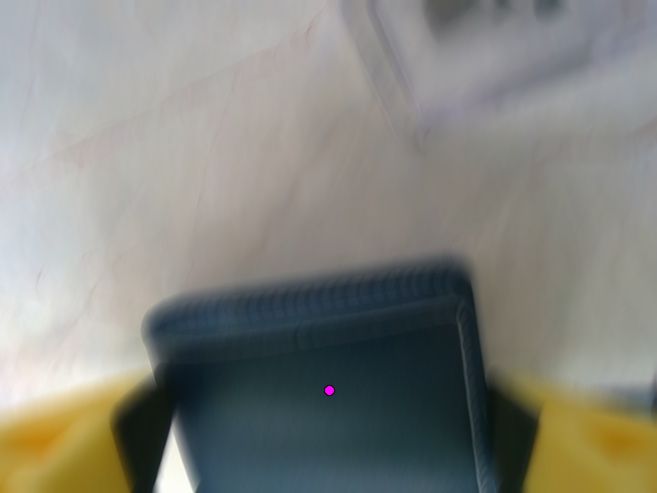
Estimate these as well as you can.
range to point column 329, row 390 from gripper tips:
1 cm
